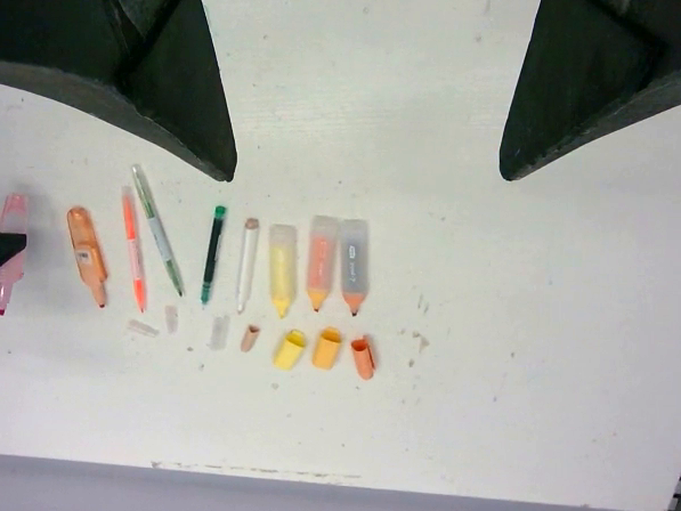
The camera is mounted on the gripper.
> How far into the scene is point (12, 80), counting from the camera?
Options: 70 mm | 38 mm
70 mm
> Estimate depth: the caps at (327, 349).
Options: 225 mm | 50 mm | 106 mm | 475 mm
475 mm
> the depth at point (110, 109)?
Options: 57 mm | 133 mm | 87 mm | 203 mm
87 mm
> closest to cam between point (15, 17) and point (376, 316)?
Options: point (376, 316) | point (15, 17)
point (15, 17)
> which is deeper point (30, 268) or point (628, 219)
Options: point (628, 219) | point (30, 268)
point (30, 268)
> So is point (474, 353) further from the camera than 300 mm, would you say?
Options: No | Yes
Yes
